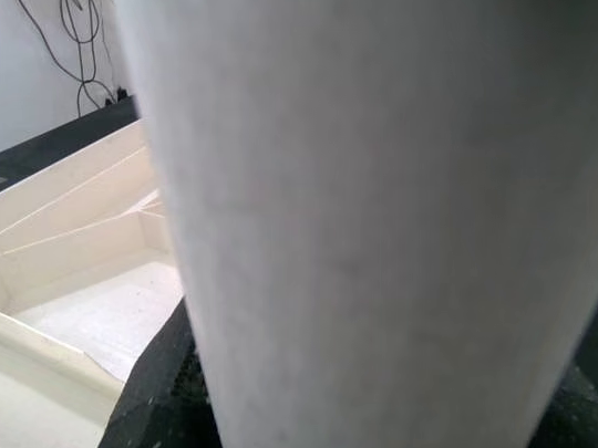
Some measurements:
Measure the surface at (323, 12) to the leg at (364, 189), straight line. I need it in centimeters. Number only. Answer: 1.7
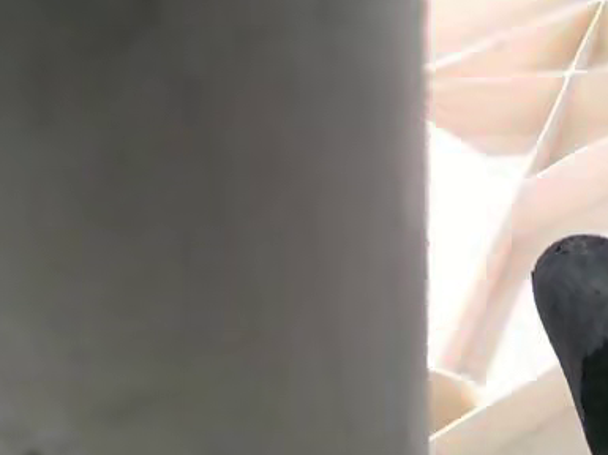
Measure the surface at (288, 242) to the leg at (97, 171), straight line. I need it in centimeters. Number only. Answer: 1.6
